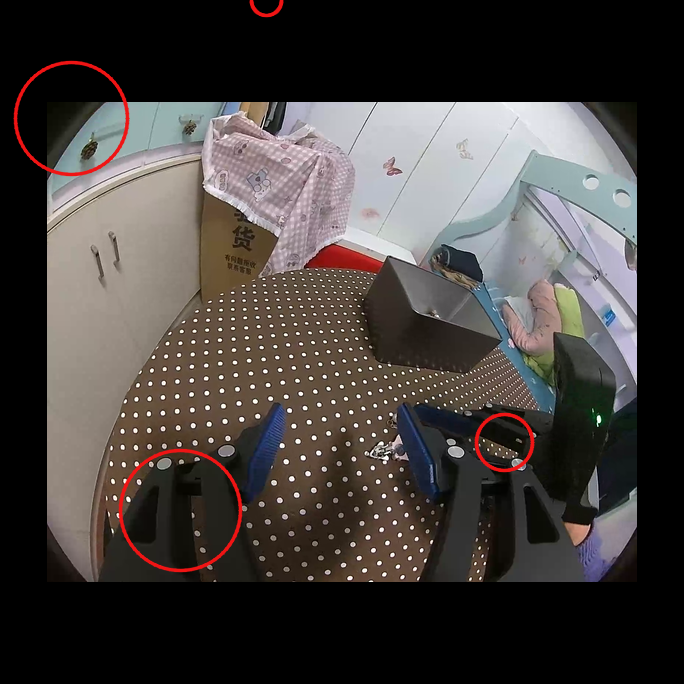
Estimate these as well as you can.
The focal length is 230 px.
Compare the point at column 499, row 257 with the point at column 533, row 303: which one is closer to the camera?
the point at column 533, row 303

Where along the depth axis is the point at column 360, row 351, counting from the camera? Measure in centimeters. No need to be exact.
22 centimeters

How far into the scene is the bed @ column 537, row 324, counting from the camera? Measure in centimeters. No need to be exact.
105 centimeters

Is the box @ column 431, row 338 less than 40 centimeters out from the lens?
yes

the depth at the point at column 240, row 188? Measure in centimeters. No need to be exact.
59 centimeters

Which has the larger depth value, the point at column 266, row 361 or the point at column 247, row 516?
the point at column 266, row 361

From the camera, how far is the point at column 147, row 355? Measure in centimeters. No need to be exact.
71 centimeters

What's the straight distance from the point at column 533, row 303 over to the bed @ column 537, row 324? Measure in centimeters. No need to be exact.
20 centimeters

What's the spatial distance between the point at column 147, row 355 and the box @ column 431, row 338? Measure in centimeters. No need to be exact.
104 centimeters

